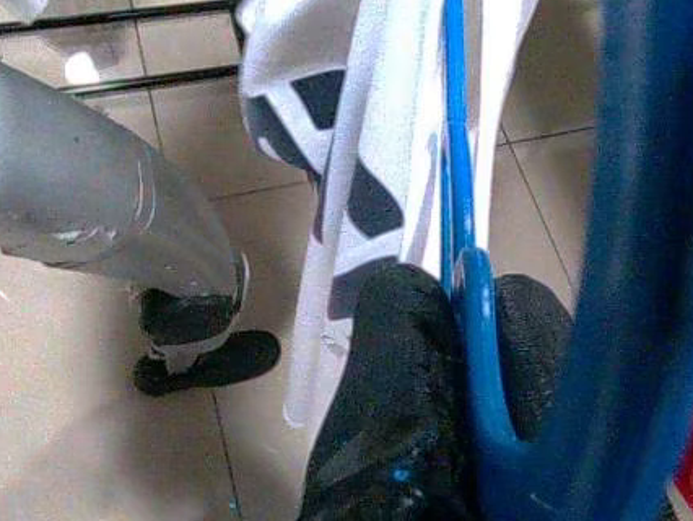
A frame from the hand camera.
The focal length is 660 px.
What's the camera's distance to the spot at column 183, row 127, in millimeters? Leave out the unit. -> 999
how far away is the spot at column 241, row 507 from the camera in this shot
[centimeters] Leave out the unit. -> 78.0
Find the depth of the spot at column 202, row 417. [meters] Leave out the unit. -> 0.823
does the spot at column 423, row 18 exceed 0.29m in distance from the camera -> No.
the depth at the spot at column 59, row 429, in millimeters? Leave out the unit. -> 808
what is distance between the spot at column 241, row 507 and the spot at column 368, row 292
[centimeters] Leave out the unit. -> 76.4
